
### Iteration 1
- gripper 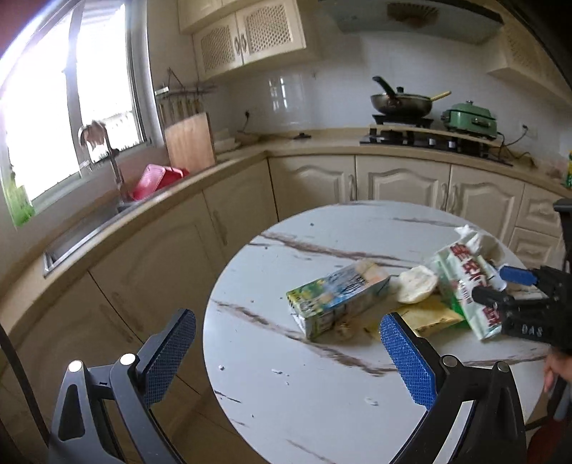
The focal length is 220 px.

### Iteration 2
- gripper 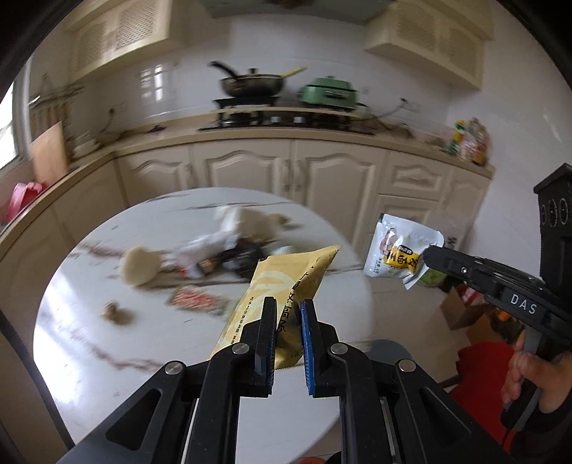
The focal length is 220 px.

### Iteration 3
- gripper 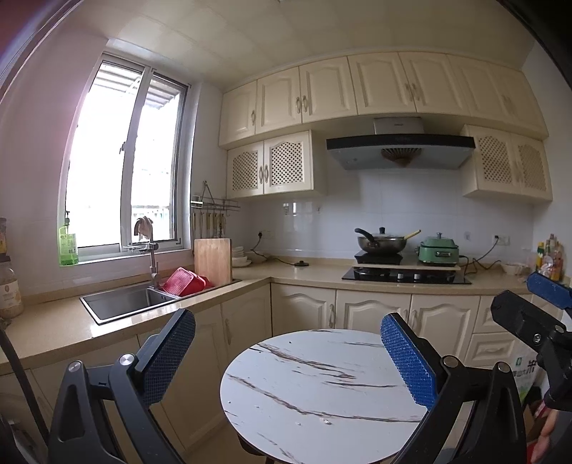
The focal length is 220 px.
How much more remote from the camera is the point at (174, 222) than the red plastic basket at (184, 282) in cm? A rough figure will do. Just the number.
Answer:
44
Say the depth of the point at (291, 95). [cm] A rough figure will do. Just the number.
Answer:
127
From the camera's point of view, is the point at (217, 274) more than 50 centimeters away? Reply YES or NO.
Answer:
YES.
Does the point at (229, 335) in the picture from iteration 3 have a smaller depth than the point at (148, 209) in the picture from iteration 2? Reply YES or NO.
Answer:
NO.
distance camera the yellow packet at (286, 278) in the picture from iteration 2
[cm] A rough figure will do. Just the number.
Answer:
14
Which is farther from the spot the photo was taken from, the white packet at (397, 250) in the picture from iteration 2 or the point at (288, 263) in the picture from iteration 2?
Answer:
white packet at (397, 250) in the picture from iteration 2
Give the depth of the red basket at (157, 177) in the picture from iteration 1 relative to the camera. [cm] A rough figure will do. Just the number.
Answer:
81
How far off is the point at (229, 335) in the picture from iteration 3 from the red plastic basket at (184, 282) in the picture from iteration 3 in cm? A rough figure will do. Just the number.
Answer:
33
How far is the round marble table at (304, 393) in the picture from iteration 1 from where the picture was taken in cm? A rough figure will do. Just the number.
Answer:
20
